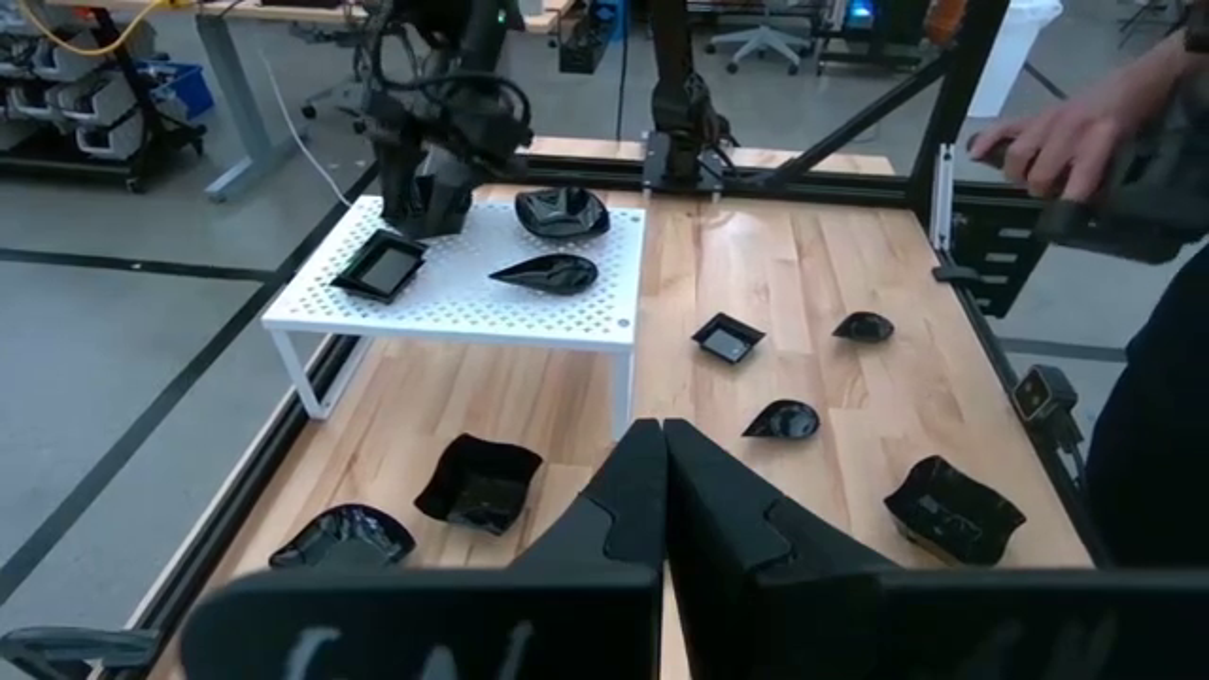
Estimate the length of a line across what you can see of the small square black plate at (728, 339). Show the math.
Real size ~ 5.6 cm
Edge pixels: (705, 327), (749, 349)
Apparent size = sqrt((749 - 705)**2 + (349 - 327)**2) = 49 px
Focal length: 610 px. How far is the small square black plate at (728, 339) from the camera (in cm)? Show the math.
Depth = focal length * real size / apparent size = 610 * 5.6 / 49 = 69.7 cm
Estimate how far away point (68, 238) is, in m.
2.33
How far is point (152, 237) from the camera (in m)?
2.35
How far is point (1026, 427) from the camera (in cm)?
60.9
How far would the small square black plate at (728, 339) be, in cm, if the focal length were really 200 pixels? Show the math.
Depth = focal length * real size / apparent size = 200 * 5.6 / 49 = 22.9 cm
